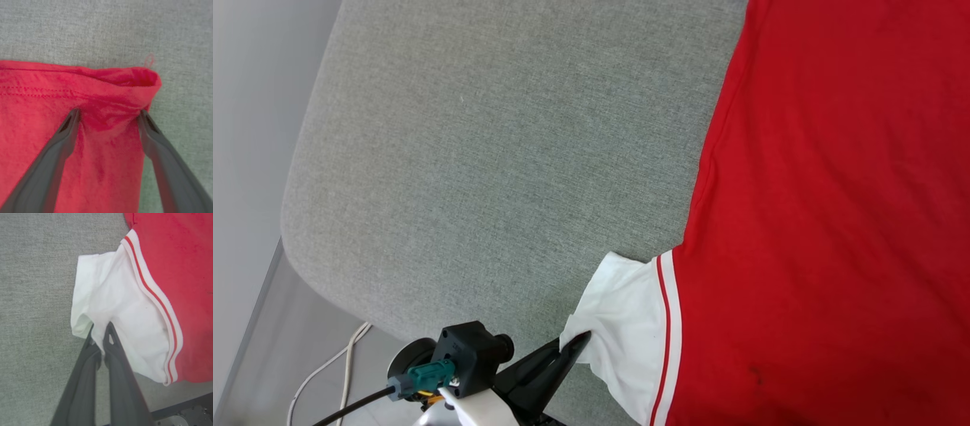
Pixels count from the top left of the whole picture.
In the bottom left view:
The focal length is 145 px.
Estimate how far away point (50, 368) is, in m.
0.129
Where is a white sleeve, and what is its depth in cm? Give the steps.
Position in the image: (113, 299)
Opposite edges: (79, 255), (144, 375)
Size in the image = √((144 - 79)² + (375 - 255)²) = 136 px
True size ≈ 12.7 cm
Distance = focal length · true size / size in the image = 145 · 12.7 / 136 = 13.5 cm
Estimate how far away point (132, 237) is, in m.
0.142
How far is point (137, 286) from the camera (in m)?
0.142
